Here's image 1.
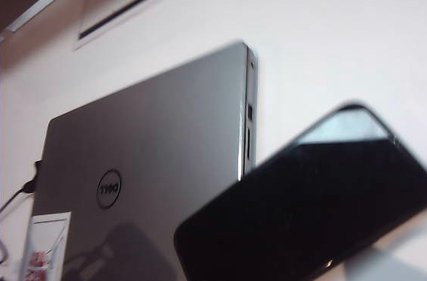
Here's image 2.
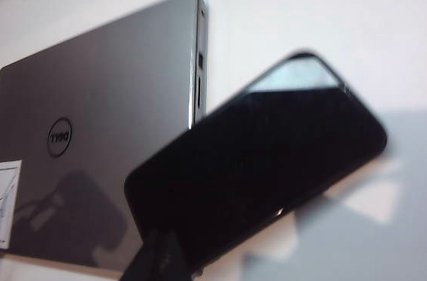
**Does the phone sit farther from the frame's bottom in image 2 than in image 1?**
yes

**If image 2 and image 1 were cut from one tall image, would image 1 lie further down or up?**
up

